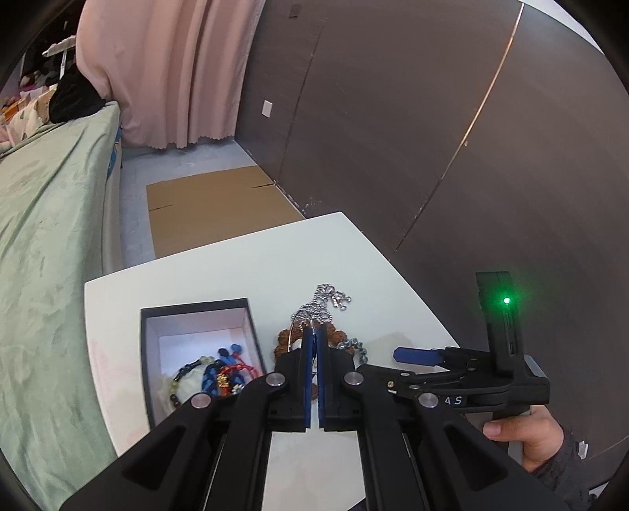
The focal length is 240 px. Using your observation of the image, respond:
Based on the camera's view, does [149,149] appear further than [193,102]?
Yes

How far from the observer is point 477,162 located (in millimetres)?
473

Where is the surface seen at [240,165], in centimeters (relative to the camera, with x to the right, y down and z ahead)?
(-45.5, -63.7, 134.0)

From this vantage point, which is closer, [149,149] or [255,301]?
[255,301]

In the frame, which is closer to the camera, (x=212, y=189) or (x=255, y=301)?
(x=255, y=301)

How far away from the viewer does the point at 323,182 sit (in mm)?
973

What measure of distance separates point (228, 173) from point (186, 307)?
1267 millimetres

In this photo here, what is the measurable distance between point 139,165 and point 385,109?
1.418 m

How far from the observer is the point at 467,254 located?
581 mm

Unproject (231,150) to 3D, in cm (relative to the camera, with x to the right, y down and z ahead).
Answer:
(-57.2, -81.9, 144.9)

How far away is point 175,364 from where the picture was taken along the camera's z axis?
0.203 m

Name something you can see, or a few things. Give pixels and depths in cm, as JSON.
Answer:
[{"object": "black box", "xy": [197, 311], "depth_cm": 20.2}]

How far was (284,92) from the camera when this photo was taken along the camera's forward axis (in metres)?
0.967

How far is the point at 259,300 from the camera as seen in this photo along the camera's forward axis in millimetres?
285

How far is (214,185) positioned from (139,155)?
2.391ft

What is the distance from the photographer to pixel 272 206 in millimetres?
1146

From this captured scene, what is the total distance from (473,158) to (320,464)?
69.3 centimetres

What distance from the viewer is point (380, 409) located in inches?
2.46
